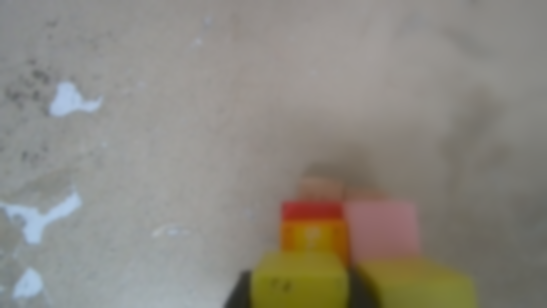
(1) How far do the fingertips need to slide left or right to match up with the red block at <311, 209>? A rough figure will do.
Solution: Right: 0.01 metres.
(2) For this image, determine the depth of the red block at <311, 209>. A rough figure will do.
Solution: ~0.13 metres.
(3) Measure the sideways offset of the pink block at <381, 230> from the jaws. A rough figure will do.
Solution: Right: 0.04 metres.
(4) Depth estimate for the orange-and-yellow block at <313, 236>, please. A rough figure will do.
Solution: ~0.11 metres.
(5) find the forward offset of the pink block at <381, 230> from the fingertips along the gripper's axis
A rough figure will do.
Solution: ~0.02 metres.
